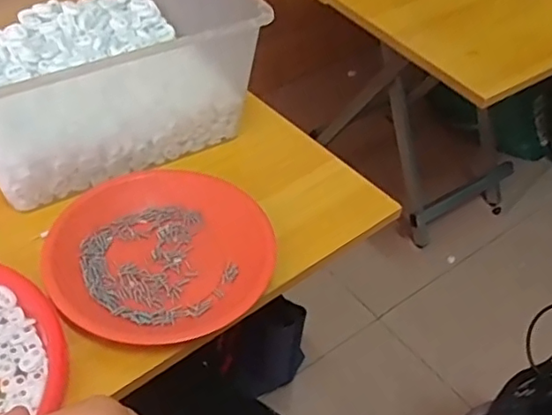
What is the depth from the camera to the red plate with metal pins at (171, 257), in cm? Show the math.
Opposite edges: (40, 261), (276, 261)
Actual size across the view: about 21.2 cm
Size in pixels = 276 - 40 = 236 px
Focal length: about 600 px
Depth = focal length * actual size / size in pixels = 600 * 21.2 / 236 = 53.9 cm
